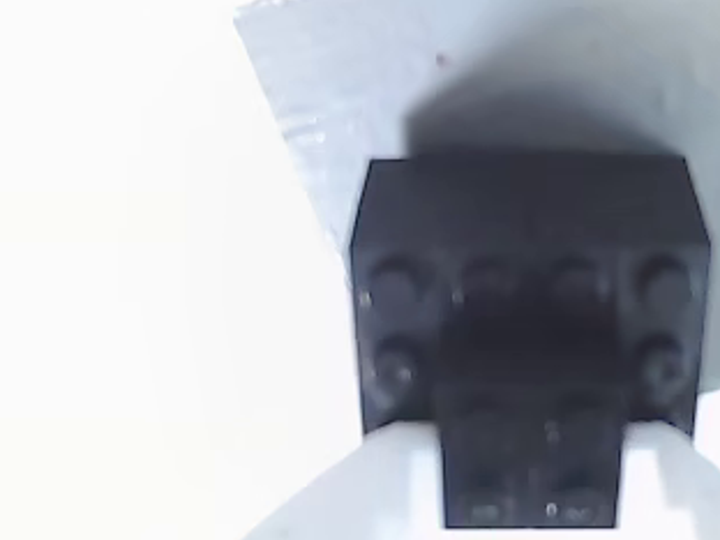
From the camera's viewpoint, is the black Lego brick @ (x=527, y=289) closer in than the spot at pixel (x=165, y=488)? (Y/N)
Y
Distance from the black Lego brick @ (x=527, y=289) to the spot at pixel (x=631, y=26)?
30 mm
Tell me: the spot at pixel (x=462, y=409) or the spot at pixel (x=146, y=351), which is nearer the camera?
the spot at pixel (x=462, y=409)
What's the camera's distance to the spot at pixel (x=467, y=75)?
127 mm
What is the depth value of the spot at pixel (x=631, y=26)?
120 mm
Estimate the real-world distance between the spot at pixel (x=550, y=481) and the spot at pixel (x=462, y=409).
11 mm
